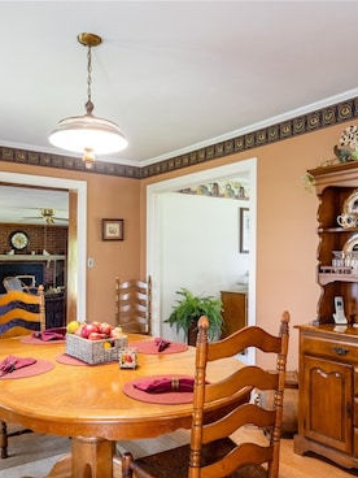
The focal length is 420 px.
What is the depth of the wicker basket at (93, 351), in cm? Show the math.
Edge pixels: (65, 345), (126, 347)
Actual size ≈ 31.0 cm
Apparent size = √((126 − 65)² + (347 − 345)²) = 61 px
Distance = focal length × actual size ÷ apparent size = 420 × 31.0 ÷ 61 = 213.4 cm
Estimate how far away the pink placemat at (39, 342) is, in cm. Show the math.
Edge pixels: (17, 339), (64, 341)
Actual size ≈ 28.7 cm
Apparent size = √((64 − 17)² + (341 − 339)²) = 47 px
Distance = focal length × actual size ÷ apparent size = 420 × 28.7 ÷ 47 = 256.5 cm
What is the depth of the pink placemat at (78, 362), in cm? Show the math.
Edge pixels: (59, 355), (114, 362)
Actual size ≈ 28.4 cm
Apparent size = √((114 − 59)² + (362 − 355)²) = 55 px
Distance = focal length × actual size ÷ apparent size = 420 × 28.4 ÷ 55 = 216.9 cm
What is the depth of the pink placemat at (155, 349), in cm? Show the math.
Edge pixels: (129, 346), (188, 346)
Actual size ≈ 33.5 cm
Apparent size = 188 − 129 = 59 px
Distance = focal length × actual size ÷ apparent size = 420 × 33.5 ÷ 59 = 238.5 cm
